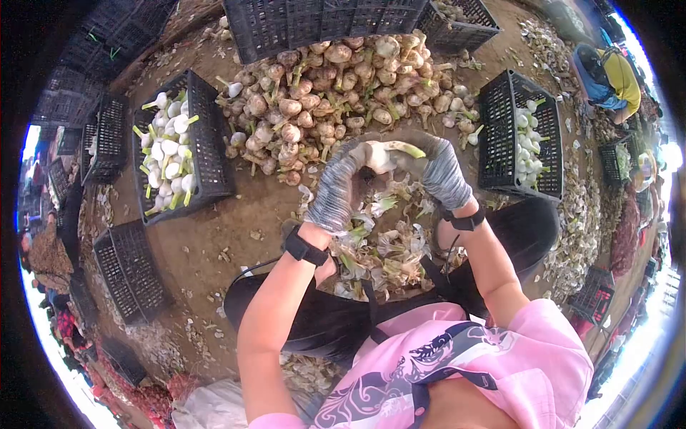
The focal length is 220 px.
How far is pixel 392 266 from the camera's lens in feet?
2.265

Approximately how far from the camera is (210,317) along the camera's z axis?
78.4 centimetres

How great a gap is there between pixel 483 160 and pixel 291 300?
0.804m

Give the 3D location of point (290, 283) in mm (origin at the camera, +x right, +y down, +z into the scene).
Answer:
(-82, 83, 272)

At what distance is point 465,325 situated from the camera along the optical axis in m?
0.247

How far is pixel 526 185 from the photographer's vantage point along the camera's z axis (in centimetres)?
67.6

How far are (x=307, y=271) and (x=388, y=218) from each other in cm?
49.9

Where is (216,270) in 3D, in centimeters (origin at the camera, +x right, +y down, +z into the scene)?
(-54.2, 20.3, 73.6)

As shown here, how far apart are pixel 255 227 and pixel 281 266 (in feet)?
1.733

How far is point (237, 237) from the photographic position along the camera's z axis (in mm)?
729

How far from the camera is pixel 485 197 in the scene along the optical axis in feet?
2.400

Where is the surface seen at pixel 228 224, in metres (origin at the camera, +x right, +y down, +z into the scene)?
(-0.459, 0.019, 0.723)

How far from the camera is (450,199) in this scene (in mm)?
278

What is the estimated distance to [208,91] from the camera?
58.5cm

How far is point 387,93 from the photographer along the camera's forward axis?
0.585 meters
